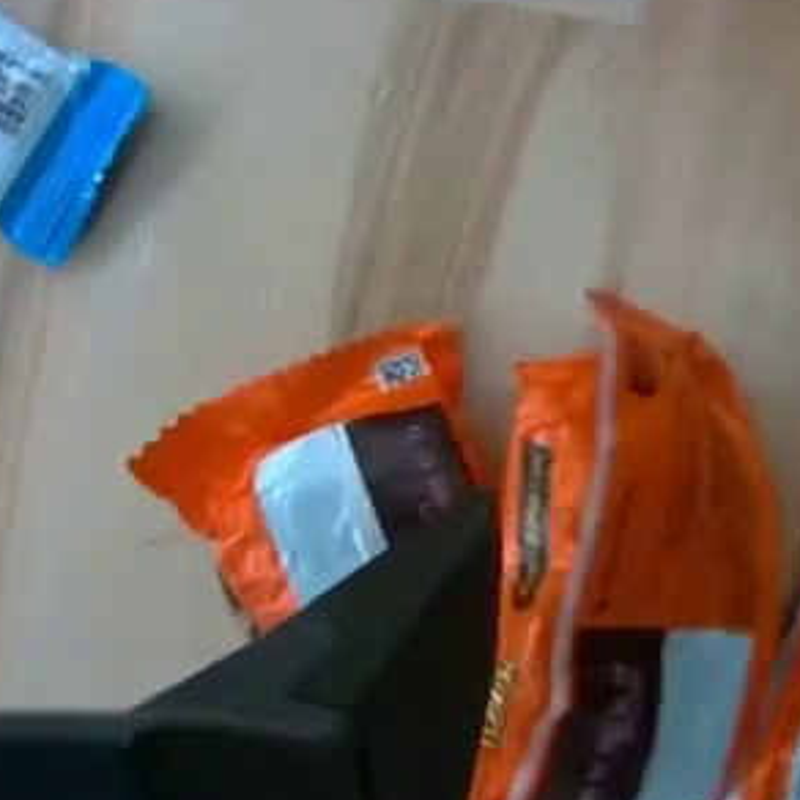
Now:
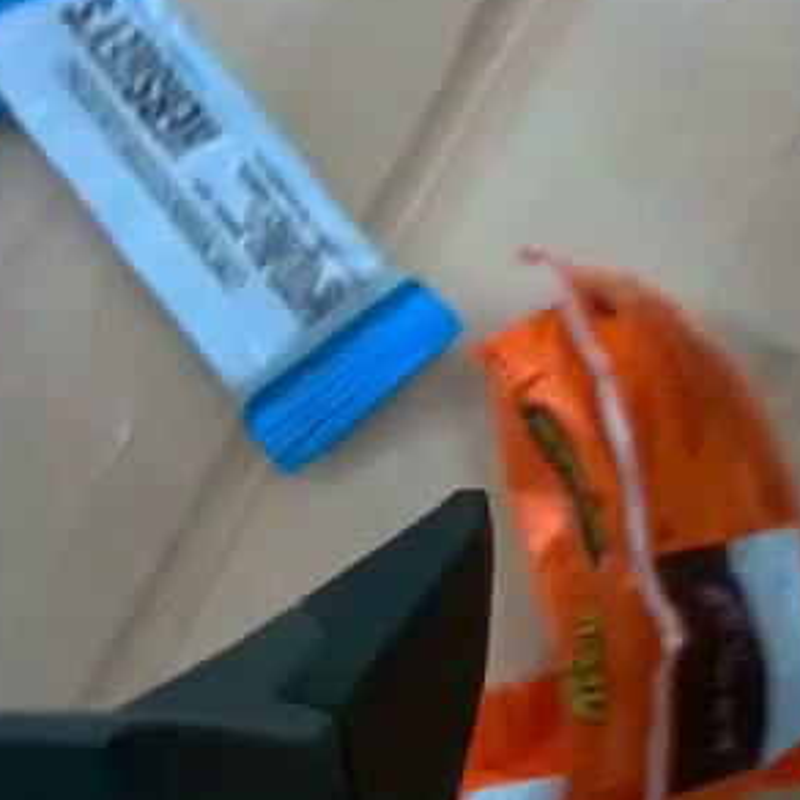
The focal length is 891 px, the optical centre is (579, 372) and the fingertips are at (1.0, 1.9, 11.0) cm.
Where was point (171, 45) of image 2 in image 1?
out of view
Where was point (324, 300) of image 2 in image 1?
[18, 104]
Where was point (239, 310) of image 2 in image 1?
out of view
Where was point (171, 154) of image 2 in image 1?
out of view
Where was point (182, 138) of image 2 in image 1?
out of view
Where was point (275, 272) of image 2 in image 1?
out of view
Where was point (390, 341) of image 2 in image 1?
[95, 124]
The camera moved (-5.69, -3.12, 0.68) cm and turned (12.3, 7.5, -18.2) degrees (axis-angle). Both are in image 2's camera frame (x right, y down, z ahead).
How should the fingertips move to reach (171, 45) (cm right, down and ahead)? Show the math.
Same point in image 1: out of view, so can't triangulate
Depth ≈ 13.6 cm
Right of the camera = (x - centre x) × depth / focal length = (171 - 579) × 13.6 / 891 = -6.2 cm
Down from the camera = (y - centre y) × depth / focal length = (45 - 372) × 13.6 / 891 = -5.0 cm
Offset = (right, down, depth) - fingertips = (-6.2, -5.0, 13.6) - (1.0, 1.9, 11.0) = (-7.2, -6.9, 2.6) cm
Is that point where the fingertips would close? no
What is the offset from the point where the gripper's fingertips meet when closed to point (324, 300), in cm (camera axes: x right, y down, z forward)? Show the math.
Same point in image 1: (18, 104)
Lens distortion: small
Corrected for the turn = (18, 104) rotated by (-12.3, -7.5, 18.2) degrees = (-27, 104)
Disparity in x = -27 - 324 = -351 px
Pixels from centre = -27 - 579 = -606 px
Depth = (focal length × move right - pixels from centre × move ahead) / disparity = (891 × (-5.69) - (-606) × 0.68) / (-351) = (-5069.79 - (-412.08)) / (-351) = -4657.71 / (-351) = 13.3 cm
Right of the camera = (x - centre x) × depth / focal length = (324 - 579) × 13.3 / 891 = -3.8 cm
Down from the camera = (y - centre y) × depth / focal length = (300 - 372) × 13.3 / 891 = -1.1 cm
Offset = (right, down, depth) - fingertips = (-3.8, -1.1, 13.3) - (1.0, 1.9, 11.0) = (-4.8, -3.0, 2.3) cm
Is that point where the fingertips would close? no
